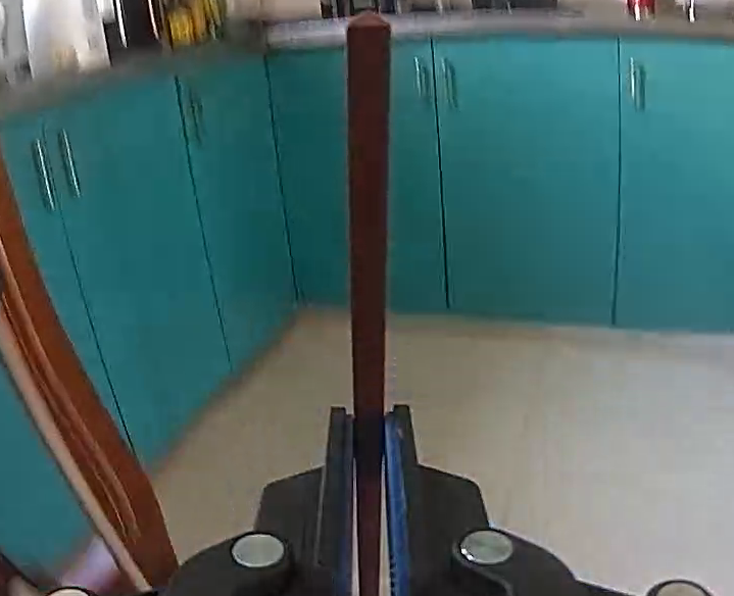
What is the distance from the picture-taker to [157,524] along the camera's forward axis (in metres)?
0.391

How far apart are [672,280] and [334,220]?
86.7cm

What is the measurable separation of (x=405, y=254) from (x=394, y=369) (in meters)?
0.302

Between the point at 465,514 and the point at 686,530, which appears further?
the point at 686,530

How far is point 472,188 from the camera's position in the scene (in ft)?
4.809

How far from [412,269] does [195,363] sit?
0.617m

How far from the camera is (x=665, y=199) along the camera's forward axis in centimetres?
131.8

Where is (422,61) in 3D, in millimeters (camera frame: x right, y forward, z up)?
(127, 1370, 543)

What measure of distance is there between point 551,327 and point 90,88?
1208mm

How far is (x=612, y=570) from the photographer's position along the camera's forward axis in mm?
897

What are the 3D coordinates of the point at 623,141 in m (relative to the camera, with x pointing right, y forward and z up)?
(0.577, 1.297, 0.348)

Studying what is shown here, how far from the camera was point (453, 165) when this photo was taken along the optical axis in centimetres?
145.8

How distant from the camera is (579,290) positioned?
4.887 feet

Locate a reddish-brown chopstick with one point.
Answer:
(365, 220)

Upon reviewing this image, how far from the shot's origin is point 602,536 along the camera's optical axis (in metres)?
0.964

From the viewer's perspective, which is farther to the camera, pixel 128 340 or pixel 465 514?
pixel 128 340

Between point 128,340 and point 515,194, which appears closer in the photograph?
point 128,340

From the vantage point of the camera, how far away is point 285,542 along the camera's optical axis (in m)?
0.082
